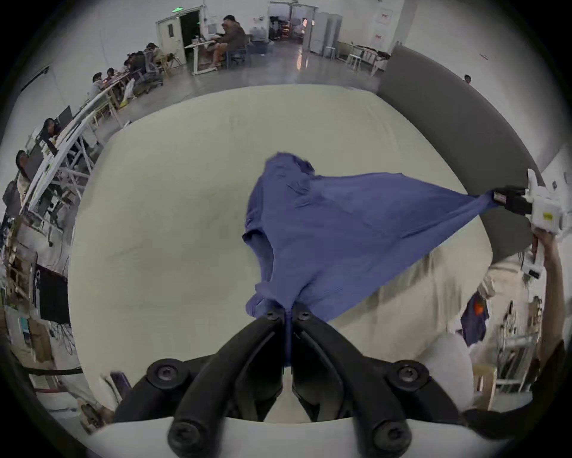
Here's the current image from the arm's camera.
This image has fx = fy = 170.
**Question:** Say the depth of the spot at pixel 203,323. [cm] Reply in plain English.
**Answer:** The distance from the camera to the spot at pixel 203,323 is 30.6 cm.

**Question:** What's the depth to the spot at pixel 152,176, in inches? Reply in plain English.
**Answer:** Measured from the camera, the spot at pixel 152,176 is 18.0 in away.

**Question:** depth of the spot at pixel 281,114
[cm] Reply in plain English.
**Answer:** Along the camera's viewing axis, the spot at pixel 281,114 is 63.8 cm out.

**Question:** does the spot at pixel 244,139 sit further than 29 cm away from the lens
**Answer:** Yes

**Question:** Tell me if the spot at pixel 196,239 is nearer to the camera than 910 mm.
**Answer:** Yes

